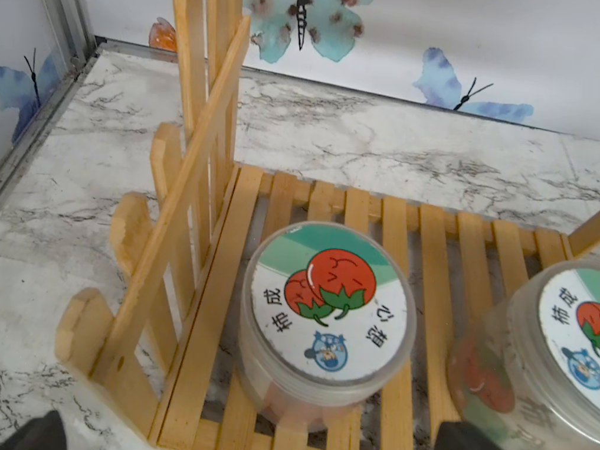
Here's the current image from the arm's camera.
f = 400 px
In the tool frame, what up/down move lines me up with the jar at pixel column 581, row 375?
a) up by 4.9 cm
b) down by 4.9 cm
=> b
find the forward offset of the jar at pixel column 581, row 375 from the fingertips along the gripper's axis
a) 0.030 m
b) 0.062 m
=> b
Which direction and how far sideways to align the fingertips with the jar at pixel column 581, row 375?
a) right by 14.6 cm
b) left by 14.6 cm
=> a
